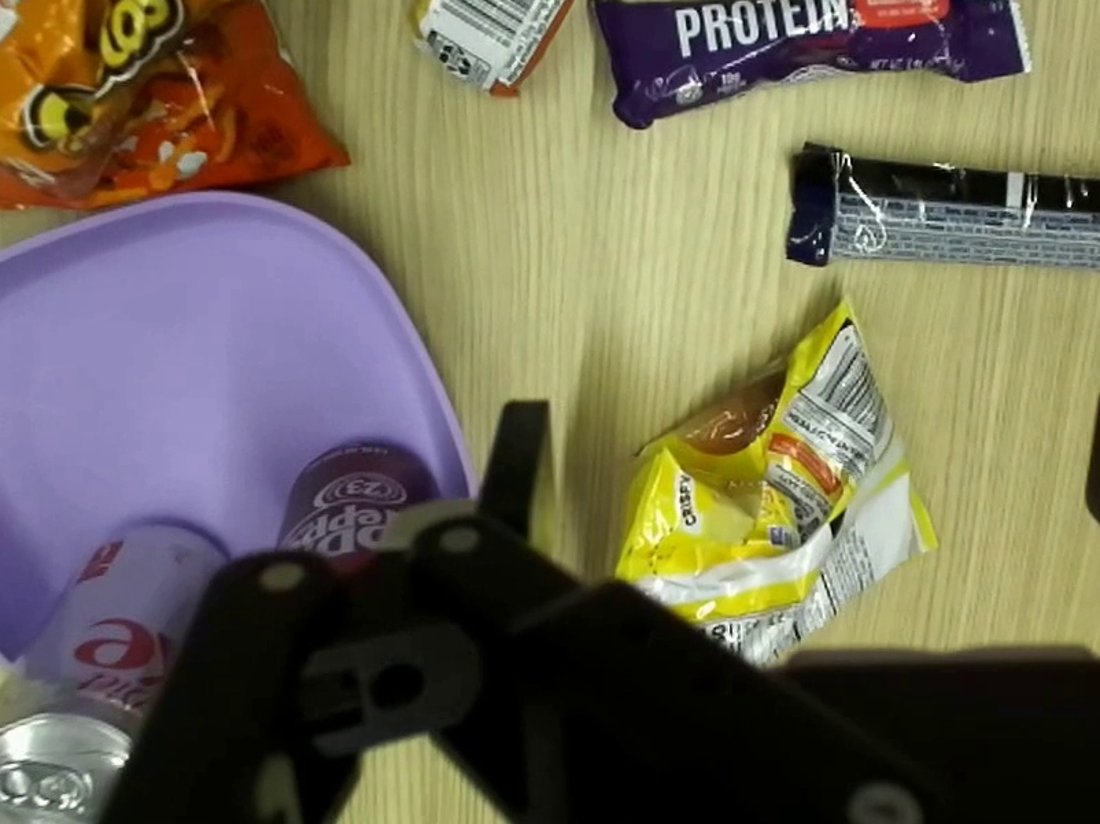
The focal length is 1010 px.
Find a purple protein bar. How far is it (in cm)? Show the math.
Pixel: (804, 39)
Endpoints: (609, 64), (1018, 7)
Span in pixels = √((1018 - 609)² + (64 - 7)²) = 413 px
Real span ≈ 14.4 cm
Depth = focal length × real span / span in pixels = 1010 × 14.4 / 413 = 35.2 cm
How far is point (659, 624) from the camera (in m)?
0.093
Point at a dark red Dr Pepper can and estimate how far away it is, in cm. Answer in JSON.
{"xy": [358, 498], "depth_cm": 34.2}
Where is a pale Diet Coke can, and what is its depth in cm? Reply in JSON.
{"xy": [113, 647], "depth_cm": 30.7}
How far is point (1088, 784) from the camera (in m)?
0.081
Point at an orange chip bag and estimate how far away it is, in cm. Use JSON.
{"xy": [147, 73], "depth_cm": 28.5}
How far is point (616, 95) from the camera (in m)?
0.350
